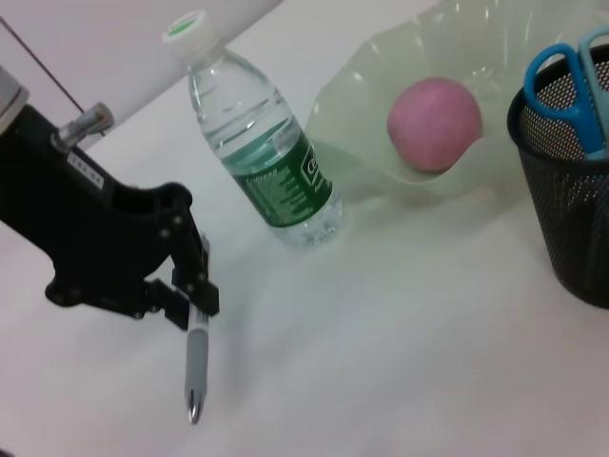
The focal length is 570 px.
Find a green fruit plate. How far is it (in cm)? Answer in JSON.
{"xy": [380, 56], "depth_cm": 48.5}
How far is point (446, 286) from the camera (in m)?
0.351
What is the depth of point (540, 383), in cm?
28.4
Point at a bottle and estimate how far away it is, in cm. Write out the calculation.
Position in the image: (261, 157)
Endpoints: (213, 152), (289, 107)
Size in pixels = √((289 - 213)² + (152 - 107)²) = 88 px
Actual size ≈ 5.9 cm
Distance from the camera = focal length × actual size / size in pixels = 570 × 5.9 / 88 = 38.2 cm
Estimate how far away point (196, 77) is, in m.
0.356
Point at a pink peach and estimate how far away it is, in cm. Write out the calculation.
Position in the image: (433, 123)
Endpoints: (399, 156), (467, 89)
Size in pixels = √((467 - 399)² + (156 - 89)²) = 95 px
Actual size ≈ 6.4 cm
Distance from the camera = focal length × actual size / size in pixels = 570 × 6.4 / 95 = 38.4 cm
